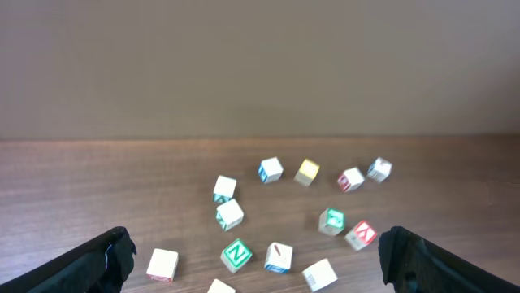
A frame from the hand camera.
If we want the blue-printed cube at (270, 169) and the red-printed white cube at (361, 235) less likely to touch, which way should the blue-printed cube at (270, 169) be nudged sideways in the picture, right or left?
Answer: left
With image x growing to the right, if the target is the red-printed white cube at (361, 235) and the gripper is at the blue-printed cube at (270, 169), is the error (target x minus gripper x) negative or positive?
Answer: positive
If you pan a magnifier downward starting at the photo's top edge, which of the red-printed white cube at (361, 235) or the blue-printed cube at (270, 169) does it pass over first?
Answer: the blue-printed cube
